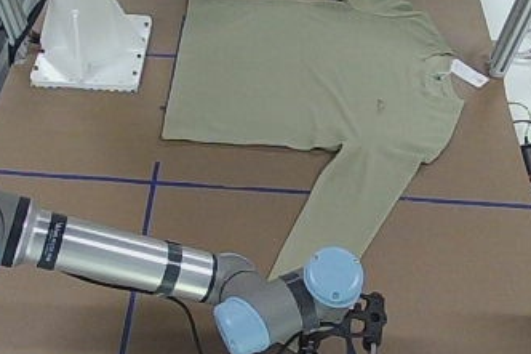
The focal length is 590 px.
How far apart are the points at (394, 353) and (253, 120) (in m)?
0.598
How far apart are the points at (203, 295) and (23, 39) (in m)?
0.919
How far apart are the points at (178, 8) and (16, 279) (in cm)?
85.4
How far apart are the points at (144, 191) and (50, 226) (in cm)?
47.5
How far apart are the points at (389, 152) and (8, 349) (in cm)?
86.2
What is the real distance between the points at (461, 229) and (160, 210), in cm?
61.0
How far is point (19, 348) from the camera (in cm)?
104.1
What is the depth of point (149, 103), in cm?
138.7
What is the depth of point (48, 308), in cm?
108.7
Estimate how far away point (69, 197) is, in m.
1.230
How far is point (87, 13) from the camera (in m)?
1.319
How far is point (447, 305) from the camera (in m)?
1.091
